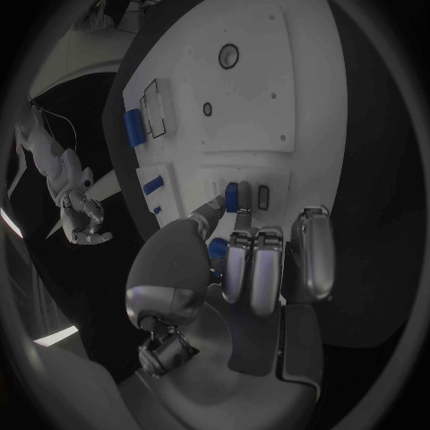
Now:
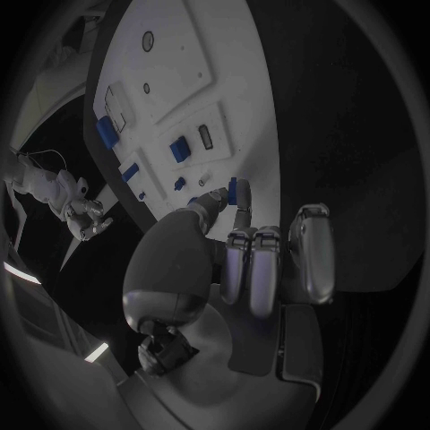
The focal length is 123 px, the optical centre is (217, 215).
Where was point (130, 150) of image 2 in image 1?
[157, 159]
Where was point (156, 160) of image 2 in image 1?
[187, 186]
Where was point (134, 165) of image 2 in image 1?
[159, 178]
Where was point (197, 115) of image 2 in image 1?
[263, 173]
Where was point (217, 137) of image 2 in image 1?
[275, 203]
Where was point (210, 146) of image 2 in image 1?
[265, 208]
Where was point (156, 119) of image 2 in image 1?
[208, 149]
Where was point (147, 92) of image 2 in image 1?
[206, 114]
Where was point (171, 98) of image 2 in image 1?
[238, 140]
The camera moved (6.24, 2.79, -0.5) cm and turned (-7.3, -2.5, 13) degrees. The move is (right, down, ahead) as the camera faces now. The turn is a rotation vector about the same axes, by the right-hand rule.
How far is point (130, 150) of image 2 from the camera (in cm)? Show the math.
Same point in image 1: (157, 159)
Lens distortion: too large to triangulate
Estimated depth ≈ 21.9 cm
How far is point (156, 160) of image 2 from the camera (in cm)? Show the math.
Same point in image 1: (187, 186)
Lens distortion: too large to triangulate
Estimated depth ≈ 20.6 cm
